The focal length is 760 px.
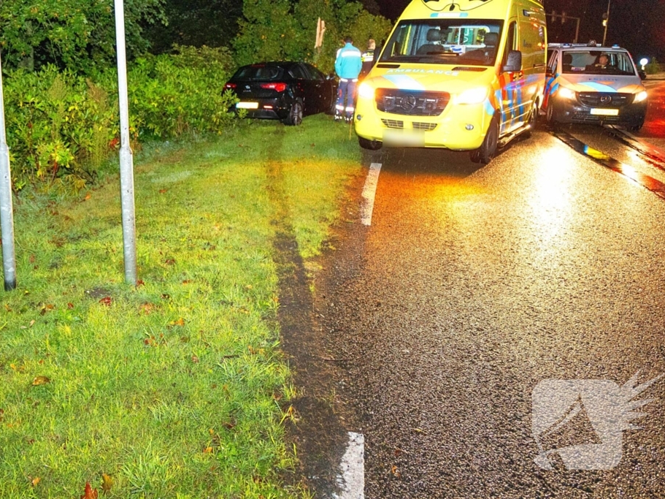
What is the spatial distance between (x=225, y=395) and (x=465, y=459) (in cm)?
136

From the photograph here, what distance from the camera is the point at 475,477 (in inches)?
142

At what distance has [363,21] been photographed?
3092 centimetres

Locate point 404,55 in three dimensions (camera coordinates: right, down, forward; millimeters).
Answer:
(1155, -3137, 12230)

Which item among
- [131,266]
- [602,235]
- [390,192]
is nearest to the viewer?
[131,266]

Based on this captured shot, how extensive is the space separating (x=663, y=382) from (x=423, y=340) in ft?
4.92

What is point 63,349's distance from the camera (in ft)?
15.6

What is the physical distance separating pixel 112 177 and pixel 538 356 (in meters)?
6.81

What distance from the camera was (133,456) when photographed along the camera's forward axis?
3570 mm

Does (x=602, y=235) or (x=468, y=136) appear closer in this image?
(x=602, y=235)

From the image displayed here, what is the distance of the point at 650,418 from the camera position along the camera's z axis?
4180mm

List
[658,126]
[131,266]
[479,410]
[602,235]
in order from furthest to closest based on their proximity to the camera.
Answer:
1. [658,126]
2. [602,235]
3. [131,266]
4. [479,410]

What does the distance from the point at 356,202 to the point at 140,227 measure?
8.94 feet

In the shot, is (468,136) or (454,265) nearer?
(454,265)

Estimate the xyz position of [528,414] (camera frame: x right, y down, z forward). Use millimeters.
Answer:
(1087, 913, 4198)

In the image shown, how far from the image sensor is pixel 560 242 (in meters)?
7.52

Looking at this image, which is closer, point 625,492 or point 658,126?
point 625,492

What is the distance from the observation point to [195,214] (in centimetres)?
815

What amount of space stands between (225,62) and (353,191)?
13.9m

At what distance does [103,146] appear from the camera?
32.6 feet

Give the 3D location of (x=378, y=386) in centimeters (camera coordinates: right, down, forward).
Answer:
(27, 81, 449)

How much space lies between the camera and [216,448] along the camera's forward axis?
3.69 metres

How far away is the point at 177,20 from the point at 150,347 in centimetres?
2453
